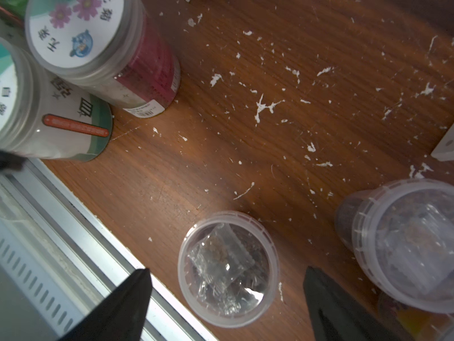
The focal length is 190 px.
How much must you move, and which ways, to put your fingers on the lid near x=72, y=29, in cm?
Left: 11.0 centimeters, up: 11.2 centimeters, forward: 9.8 centimeters.
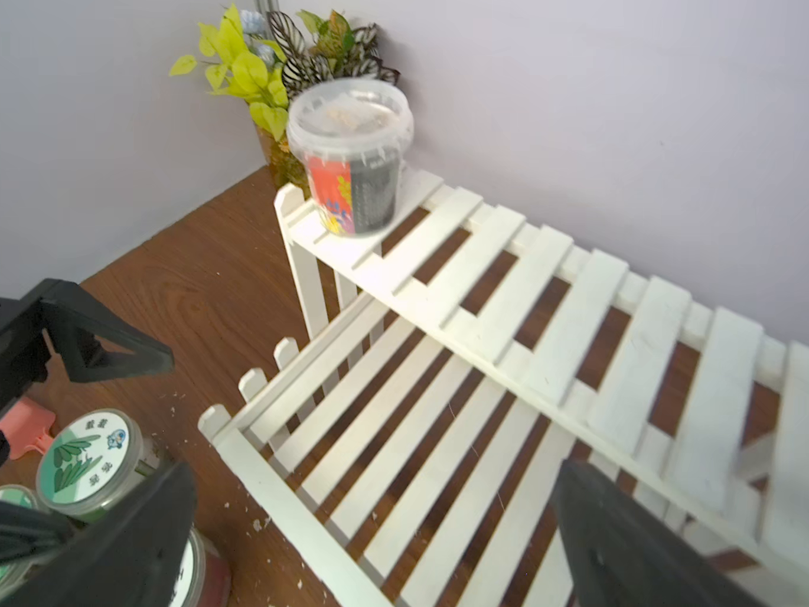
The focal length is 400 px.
How much must you move, and which ways, to put your fingers on the lid near x=350, y=117, in cm?
Left: 1.2 centimeters, up: 5.6 centimeters, forward: 17.3 centimeters.
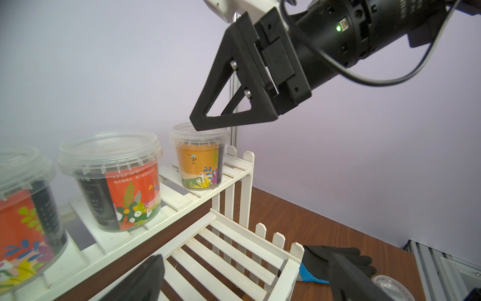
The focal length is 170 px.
How much must you move, and which ways, to put your fingers on the lid near x=91, y=156, in cm?
Left: 10.3 centimeters, up: 4.0 centimeters, forward: 4.3 centimeters.
